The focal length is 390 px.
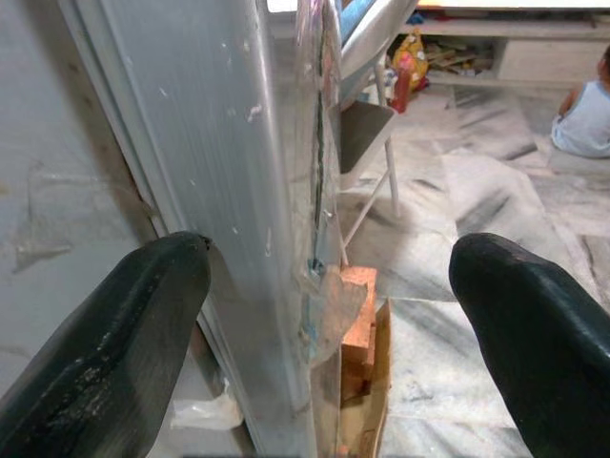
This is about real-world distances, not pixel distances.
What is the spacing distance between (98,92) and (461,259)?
9.0cm

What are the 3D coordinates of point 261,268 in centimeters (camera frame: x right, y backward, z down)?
(-1.3, -10.6, 1.1)

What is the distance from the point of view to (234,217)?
9.3 cm

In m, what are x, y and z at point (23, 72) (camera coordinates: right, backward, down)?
(-0.054, -0.073, -0.030)

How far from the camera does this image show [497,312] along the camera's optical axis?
8.2 centimetres

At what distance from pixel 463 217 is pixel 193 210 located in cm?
125.7

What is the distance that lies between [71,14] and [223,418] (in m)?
0.172

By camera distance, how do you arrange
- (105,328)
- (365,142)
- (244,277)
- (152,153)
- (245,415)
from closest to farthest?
(105,328) → (152,153) → (244,277) → (245,415) → (365,142)

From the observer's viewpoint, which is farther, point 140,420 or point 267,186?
point 267,186

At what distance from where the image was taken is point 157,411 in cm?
7.2

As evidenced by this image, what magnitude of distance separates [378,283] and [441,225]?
31.9 cm

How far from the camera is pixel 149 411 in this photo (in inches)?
2.68

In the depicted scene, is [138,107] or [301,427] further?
[301,427]

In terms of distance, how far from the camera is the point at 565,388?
0.207 feet

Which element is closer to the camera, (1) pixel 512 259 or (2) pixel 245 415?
(1) pixel 512 259

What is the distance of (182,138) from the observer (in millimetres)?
80

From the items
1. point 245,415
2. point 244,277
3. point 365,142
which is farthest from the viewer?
point 365,142

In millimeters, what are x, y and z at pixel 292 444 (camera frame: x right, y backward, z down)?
(-9, -213, 118)

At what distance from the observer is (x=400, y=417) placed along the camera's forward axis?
2.650ft

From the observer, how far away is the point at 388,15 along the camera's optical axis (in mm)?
664

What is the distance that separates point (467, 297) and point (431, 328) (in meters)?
0.917

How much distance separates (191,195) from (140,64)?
1.15 inches

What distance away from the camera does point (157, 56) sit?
7.0cm
